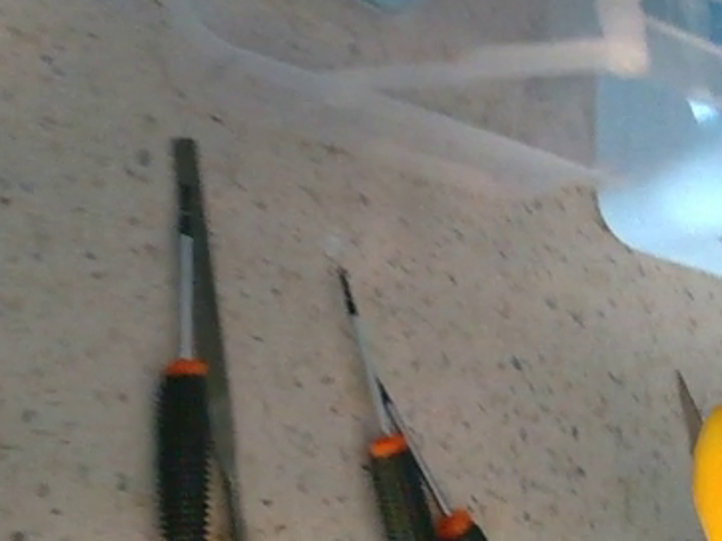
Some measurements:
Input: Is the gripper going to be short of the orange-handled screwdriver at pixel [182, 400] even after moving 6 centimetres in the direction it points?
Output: Yes.
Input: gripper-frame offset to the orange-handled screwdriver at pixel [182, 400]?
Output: Left by 3.2 centimetres, down by 7.4 centimetres, forward by 8.3 centimetres.
